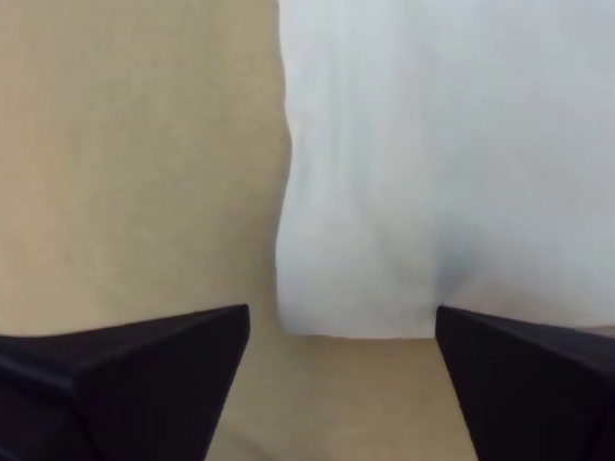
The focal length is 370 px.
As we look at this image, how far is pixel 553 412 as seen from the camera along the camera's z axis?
50mm

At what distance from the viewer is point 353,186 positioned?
13.4 cm

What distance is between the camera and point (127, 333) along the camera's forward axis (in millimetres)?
68

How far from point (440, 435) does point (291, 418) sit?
67mm

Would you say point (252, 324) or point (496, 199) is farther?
point (252, 324)

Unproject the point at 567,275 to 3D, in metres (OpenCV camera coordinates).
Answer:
(0.103, 0.019, 0.122)

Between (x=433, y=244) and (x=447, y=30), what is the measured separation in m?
0.081

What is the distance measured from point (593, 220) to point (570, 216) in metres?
0.012

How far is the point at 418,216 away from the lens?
0.131m

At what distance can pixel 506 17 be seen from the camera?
0.370ft

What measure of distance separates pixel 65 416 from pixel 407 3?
156 millimetres

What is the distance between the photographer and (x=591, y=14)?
0.104 meters

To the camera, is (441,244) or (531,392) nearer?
(531,392)

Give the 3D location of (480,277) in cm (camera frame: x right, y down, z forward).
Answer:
(6.4, 1.8, 12.9)

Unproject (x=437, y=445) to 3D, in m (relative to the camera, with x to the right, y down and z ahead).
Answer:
(0.057, 0.099, 0.143)

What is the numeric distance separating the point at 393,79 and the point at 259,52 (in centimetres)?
5.3

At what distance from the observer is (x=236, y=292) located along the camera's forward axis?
0.149 meters

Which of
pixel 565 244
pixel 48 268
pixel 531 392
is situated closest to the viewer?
pixel 531 392

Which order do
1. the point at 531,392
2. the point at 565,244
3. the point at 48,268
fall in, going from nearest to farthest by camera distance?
the point at 531,392
the point at 565,244
the point at 48,268

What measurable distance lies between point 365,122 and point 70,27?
0.167 meters

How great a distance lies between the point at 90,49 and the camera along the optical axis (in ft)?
0.485

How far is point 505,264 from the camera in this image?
12.6cm

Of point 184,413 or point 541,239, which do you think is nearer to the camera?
point 184,413
